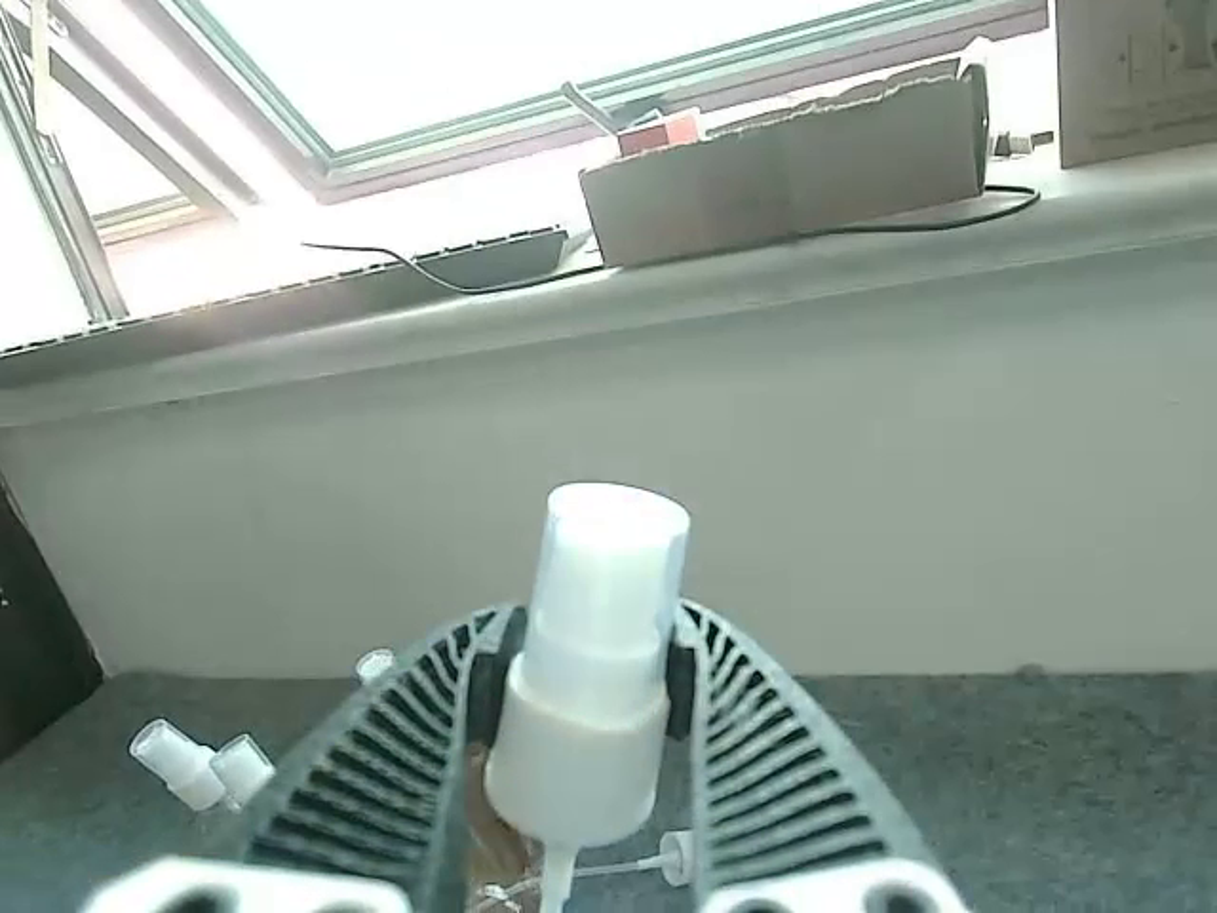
the cardboard box at pixel (888, 147) z distance from camera - 35.5 centimeters
required jaw opening for the cardboard box at pixel (888, 147) - 5.2 centimeters
the cardboard box at pixel (888, 147) maximum length - 18.0 centimeters
